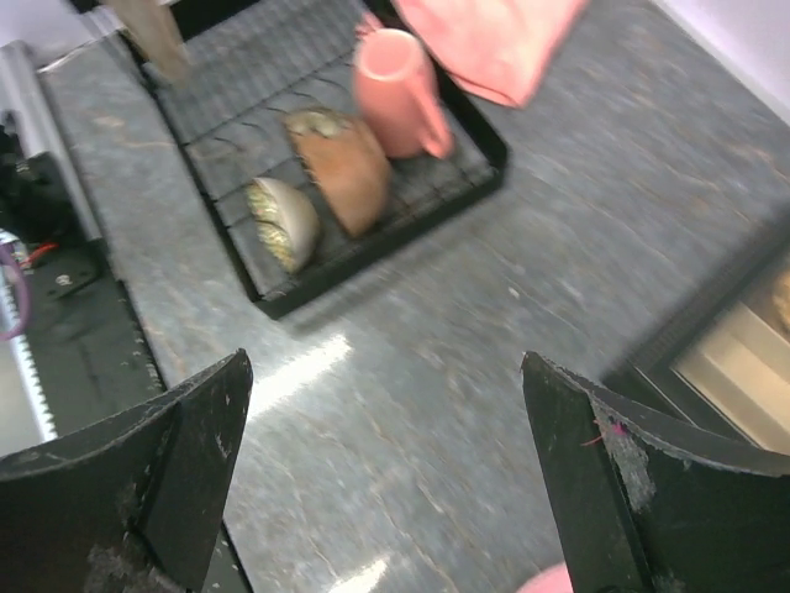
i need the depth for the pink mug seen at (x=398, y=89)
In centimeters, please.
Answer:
~43.2 cm
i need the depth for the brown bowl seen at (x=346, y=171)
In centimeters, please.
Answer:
~40.6 cm
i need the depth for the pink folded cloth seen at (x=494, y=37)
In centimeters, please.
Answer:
~55.5 cm
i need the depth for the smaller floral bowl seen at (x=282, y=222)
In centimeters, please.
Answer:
~44.6 cm
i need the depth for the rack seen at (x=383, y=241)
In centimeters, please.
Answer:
~45.2 cm
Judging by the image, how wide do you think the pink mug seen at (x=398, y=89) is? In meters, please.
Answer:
~0.078 m
